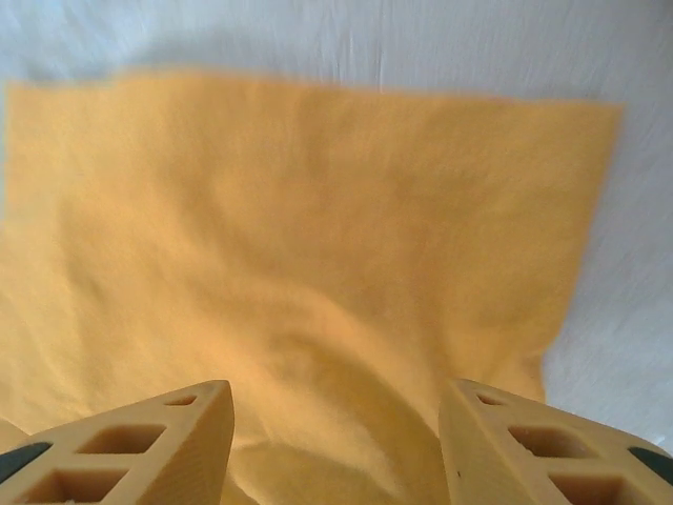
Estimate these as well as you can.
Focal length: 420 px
The spot at <630, 105> and the spot at <108, 330>: which of them is farther from the lens?
spot at <108, 330>
Estimate the true distance between the spot at <108, 330> and the spot at <630, 105>. I need it in millimeters. Digits only.
170
How much distance separates the camera from the spot at <567, 66>, in millimeters? Digits only.
108
How much further from the lens than the spot at <369, 124> is the spot at <118, 366>, in millimeters? Digits only.
21
How far away from the viewer does the spot at <376, 218> sit, in millimeters? Digits only.
120
Along the viewing direction, how far away is the spot at <196, 192>, in millimeters? Digits only.
132
